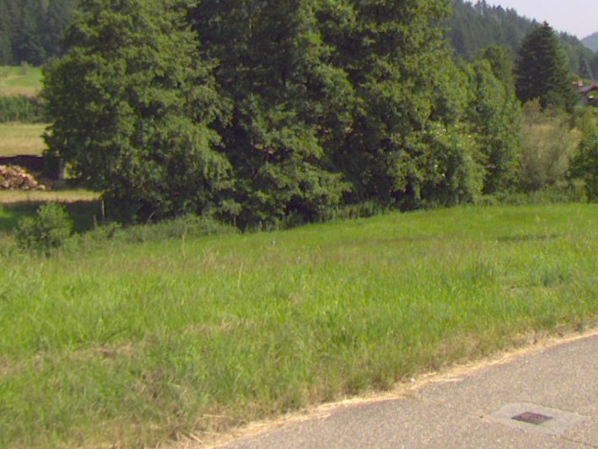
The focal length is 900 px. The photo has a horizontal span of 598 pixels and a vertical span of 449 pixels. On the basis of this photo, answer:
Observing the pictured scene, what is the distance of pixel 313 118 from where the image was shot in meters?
52.9

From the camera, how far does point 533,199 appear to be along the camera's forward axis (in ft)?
191

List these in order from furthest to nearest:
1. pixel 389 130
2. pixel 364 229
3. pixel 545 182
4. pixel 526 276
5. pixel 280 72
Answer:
pixel 545 182 → pixel 389 130 → pixel 280 72 → pixel 364 229 → pixel 526 276

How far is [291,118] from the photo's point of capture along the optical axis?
51.5 meters

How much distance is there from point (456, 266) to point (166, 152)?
40.3 metres

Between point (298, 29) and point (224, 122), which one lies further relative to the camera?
point (224, 122)

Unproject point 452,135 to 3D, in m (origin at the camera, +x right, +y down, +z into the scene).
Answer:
(9.28, -5.26, 55.49)

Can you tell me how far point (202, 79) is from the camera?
173ft

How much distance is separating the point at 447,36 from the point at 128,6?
20.2m

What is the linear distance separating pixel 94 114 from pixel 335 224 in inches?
563

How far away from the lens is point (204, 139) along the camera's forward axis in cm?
4716

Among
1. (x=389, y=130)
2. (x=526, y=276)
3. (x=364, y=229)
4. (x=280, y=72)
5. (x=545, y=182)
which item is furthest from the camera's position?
(x=545, y=182)

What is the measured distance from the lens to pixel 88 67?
4710cm

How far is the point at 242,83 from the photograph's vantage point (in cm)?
5207

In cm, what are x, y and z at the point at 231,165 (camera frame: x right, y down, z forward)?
(-381, -315, 5014)

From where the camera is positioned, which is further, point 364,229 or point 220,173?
point 220,173

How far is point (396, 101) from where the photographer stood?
5217 centimetres

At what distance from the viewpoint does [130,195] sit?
50786mm

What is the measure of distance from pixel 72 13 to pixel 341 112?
1604 cm

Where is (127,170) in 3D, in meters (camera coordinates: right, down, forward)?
(-9.17, -2.78, 47.53)

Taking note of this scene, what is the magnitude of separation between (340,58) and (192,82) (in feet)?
29.7

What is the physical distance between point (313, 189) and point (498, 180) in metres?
14.0

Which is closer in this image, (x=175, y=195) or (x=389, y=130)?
(x=175, y=195)
